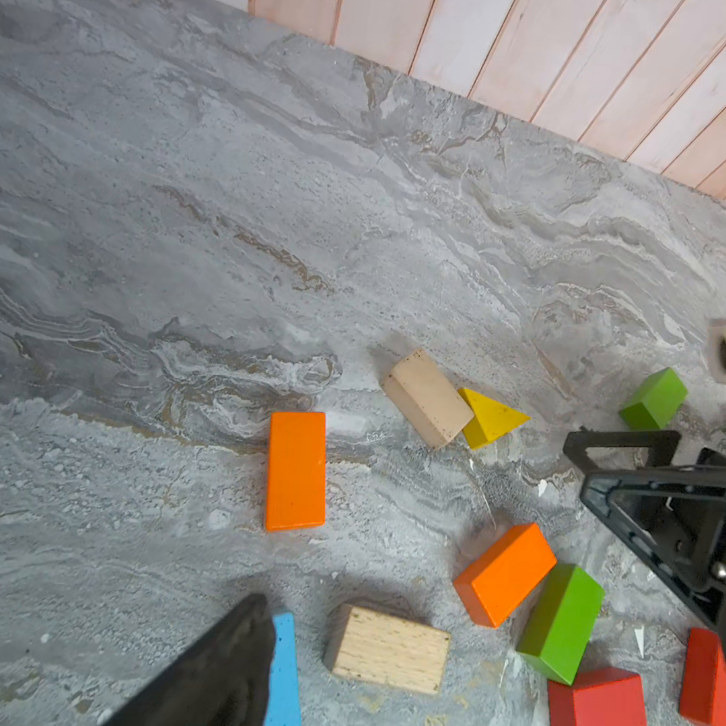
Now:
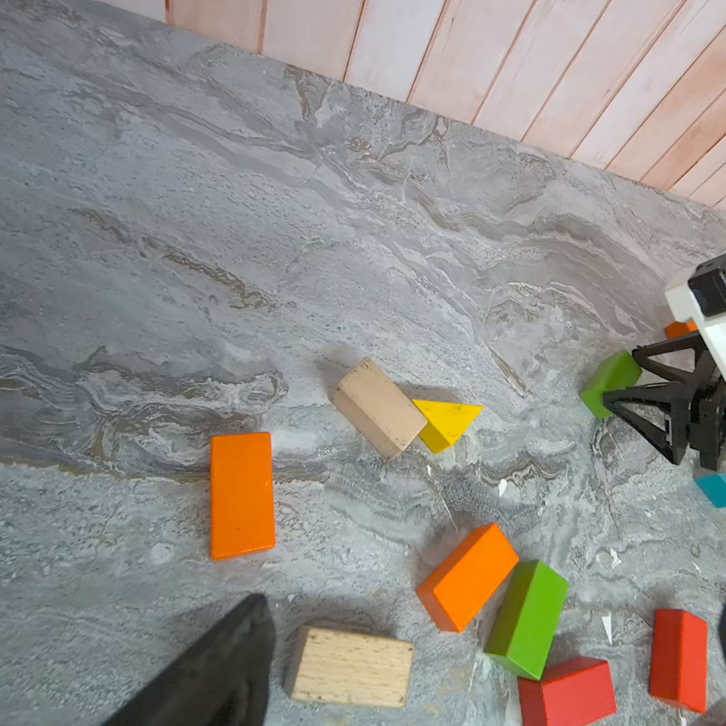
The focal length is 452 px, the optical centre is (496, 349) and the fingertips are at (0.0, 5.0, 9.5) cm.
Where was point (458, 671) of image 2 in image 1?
[489, 666]
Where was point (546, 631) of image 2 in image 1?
[580, 637]
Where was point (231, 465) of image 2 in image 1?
[288, 441]
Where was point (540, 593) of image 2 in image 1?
[576, 598]
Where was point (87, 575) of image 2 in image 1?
[151, 533]
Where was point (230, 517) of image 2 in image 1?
[284, 491]
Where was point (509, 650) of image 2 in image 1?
[542, 652]
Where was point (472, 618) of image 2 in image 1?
[507, 615]
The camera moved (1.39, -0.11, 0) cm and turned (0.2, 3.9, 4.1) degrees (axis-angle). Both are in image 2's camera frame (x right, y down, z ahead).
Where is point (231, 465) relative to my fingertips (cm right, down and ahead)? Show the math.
Same point in image 1: (288, 441)
Lens distortion: small
Without the rotation = (288, 441) rotated by (-0.2, -3.9, -4.1) degrees = (257, 462)
Disparity in x = 257 - 231 = 26 px
Pixels from centre = 257 - 496 = -239 px
Depth = (focal length · move right - pixels from centre · move ahead) / disparity = (452 · 1.39 - (-239) · 0) / 26 = (628.28 - 0) / 26 = 628.28 / 26 = 24.2 cm
Right of the camera ≈ -14.1 cm
Down from the camera ≈ 5.8 cm
Offset = (right, down, depth) - fingertips = (-14.1, 5.8, 24.2) - (0.0, 5.0, 9.5) = (-14.1, 0.8, 14.7) cm
Between the fingers? no
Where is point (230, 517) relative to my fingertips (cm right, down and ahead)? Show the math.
Same point in image 1: (284, 491)
Lens distortion: small
Without the rotation = (284, 491) rotated by (-0.2, -3.9, -4.1) degrees = (256, 514)
Disparity in x = 256 - 230 = 26 px
Pixels from centre = 256 - 496 = -240 px
Depth = (focal length · move right - pixels from centre · move ahead) / disparity = (452 · 1.39 - (-240) · 0) / 26 = (628.28 - 0) / 26 = 628.28 / 26 = 24.2 cm
Right of the camera ≈ -14.2 cm
Down from the camera ≈ 8.4 cm
Offset = (right, down, depth) - fingertips = (-14.2, 8.4, 24.2) - (0.0, 5.0, 9.5) = (-14.2, 3.4, 14.7) cm
Between the fingers? no
